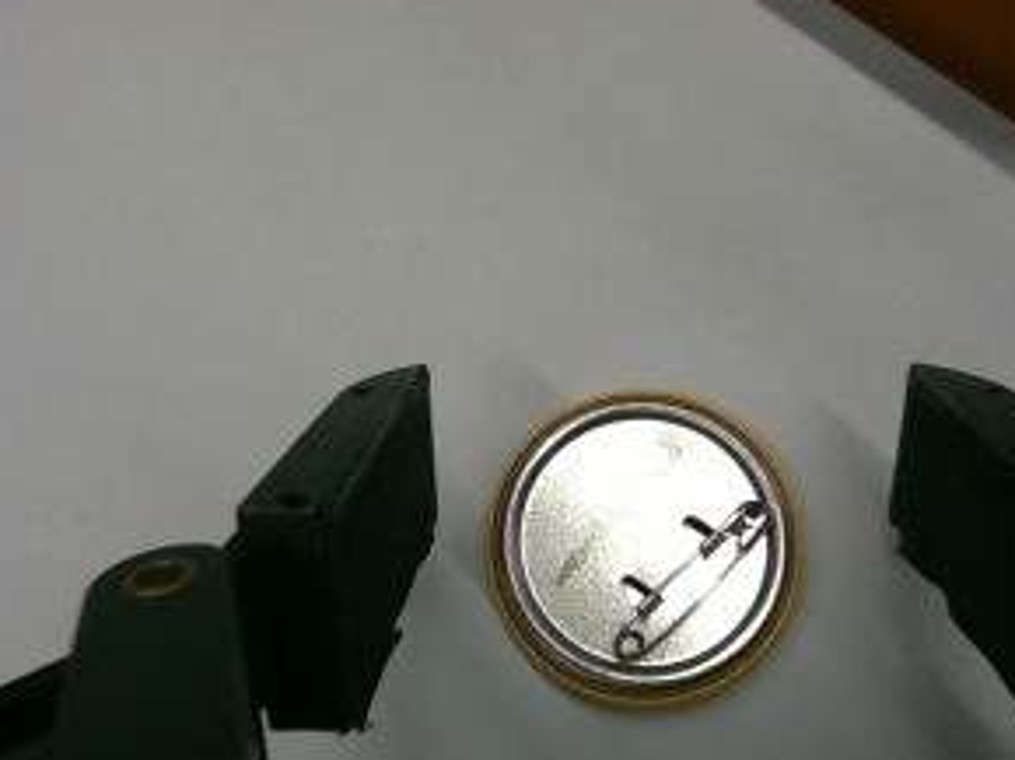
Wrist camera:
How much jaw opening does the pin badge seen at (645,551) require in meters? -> 0.043
